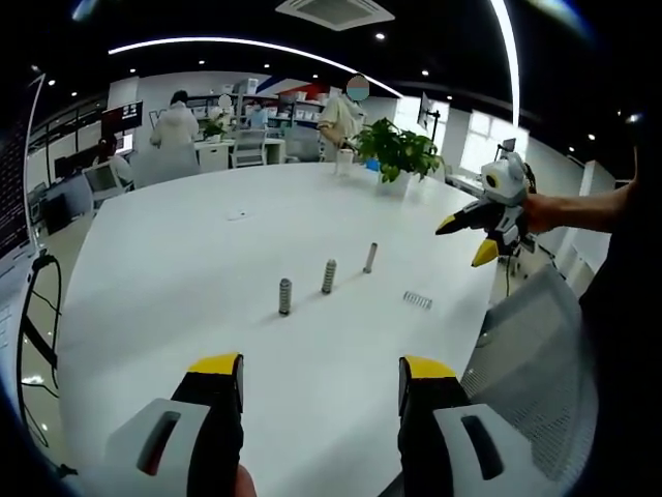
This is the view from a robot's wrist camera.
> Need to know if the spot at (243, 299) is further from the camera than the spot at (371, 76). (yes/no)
no
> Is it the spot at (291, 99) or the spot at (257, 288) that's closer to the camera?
spot at (257, 288)
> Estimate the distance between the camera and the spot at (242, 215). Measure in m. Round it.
0.54
